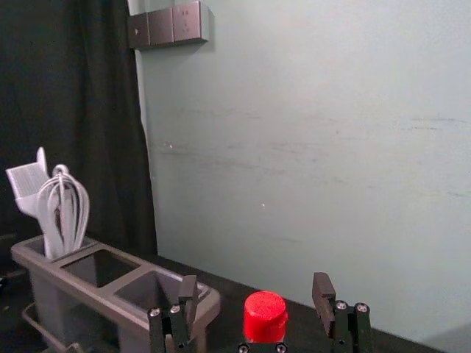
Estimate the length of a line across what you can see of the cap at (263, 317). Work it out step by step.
True span: about 3.1 cm
Edge pixels: (243, 317), (287, 317)
Span in the image = 287 - 243 = 44 px
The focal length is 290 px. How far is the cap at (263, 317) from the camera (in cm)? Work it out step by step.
Depth = focal length * true span / span in the image = 290 * 3.1 / 44 = 20.4 cm
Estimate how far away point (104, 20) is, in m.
0.815
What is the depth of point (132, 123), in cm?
90.2
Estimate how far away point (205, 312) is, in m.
0.211
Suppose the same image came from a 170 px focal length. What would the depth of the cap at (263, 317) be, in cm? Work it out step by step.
Depth = focal length * true span / span in the image = 170 * 3.1 / 44 = 12.0 cm
